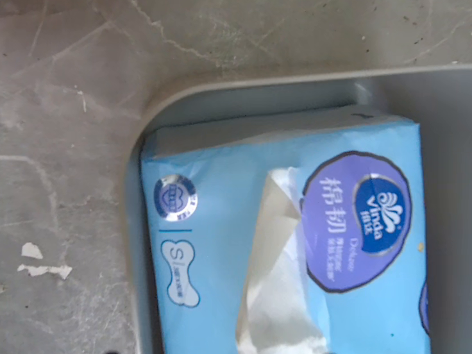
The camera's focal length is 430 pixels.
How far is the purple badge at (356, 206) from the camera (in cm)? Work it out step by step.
Actual span ≈ 4.4 cm
Opposite edges: (356, 151), (356, 287)
Apparent span = 287 − 151 = 136 px
Depth = focal length × actual span / apparent span = 430 × 4.4 / 136 = 13.9 cm
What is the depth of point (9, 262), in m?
0.197
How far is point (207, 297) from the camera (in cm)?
14.1
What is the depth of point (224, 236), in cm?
13.9
